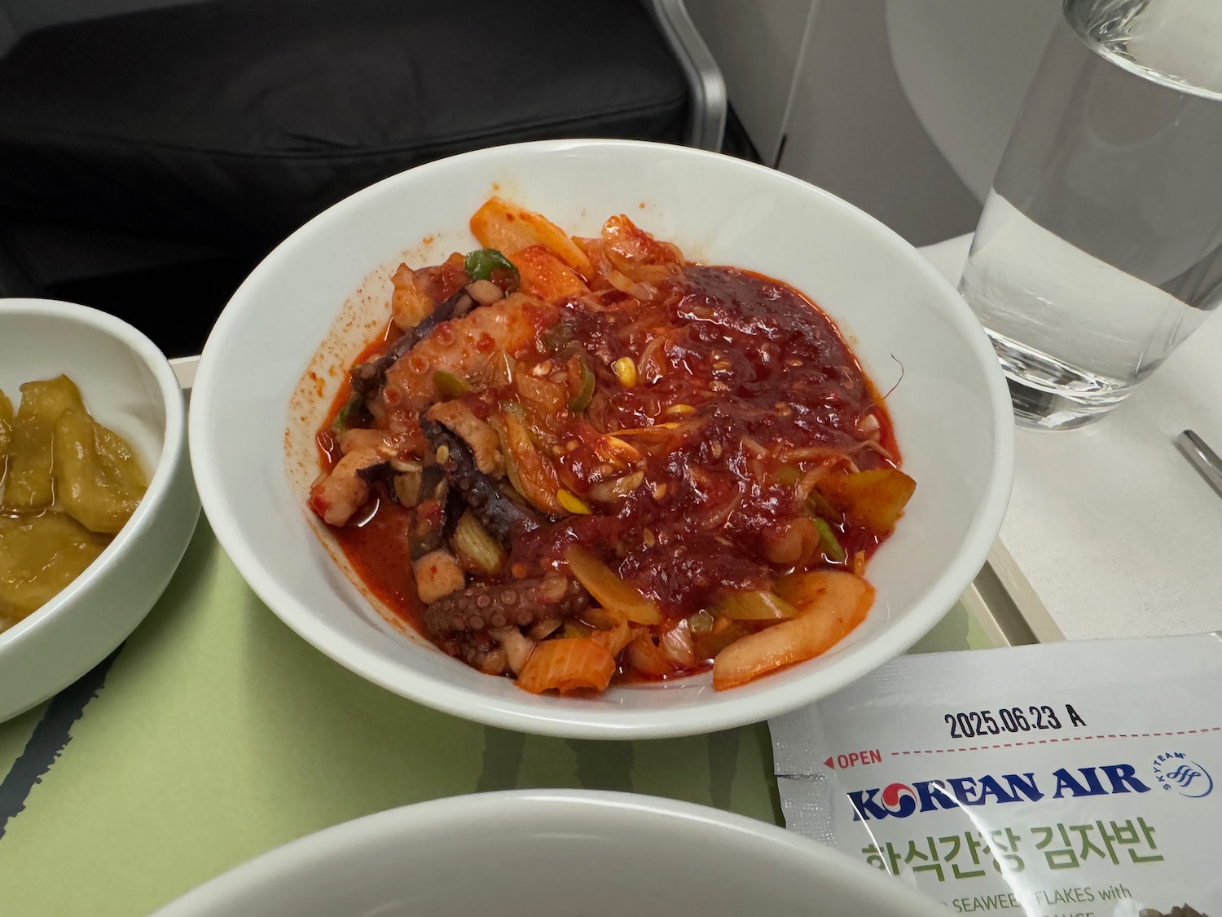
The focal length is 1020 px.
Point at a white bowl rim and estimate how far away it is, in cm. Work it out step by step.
Location: (604, 714)
Edges: (207, 513), (1007, 494)
Apparent span = sqrt((1007 - 207)^2 + (513 - 494)^2) = 800 px
Real span: about 13.5 cm
Distance from the camera = focal length * real span / apparent span = 1020 * 13.5 / 800 = 17.2 cm
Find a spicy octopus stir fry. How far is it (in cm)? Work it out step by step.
Location: (608, 462)
Edges: (334, 413), (896, 516)
Apparent span = sqrt((896 - 334)^2 + (516 - 413)^2) = 571 px
Real span: about 12.1 cm
Distance from the camera = focal length * real span / apparent span = 1020 * 12.1 / 571 = 21.6 cm
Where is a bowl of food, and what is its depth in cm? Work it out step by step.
Location: (600, 440)
Edges: (191, 422), (1009, 459)
Apparent span = sqrt((1009 - 191)^2 + (459 - 422)^2) = 819 px
Real span: about 17.4 cm
Distance from the camera = focal length * real span / apparent span = 1020 * 17.4 / 819 = 21.7 cm
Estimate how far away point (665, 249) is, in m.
0.262
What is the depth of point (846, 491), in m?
0.214
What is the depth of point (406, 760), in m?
0.193
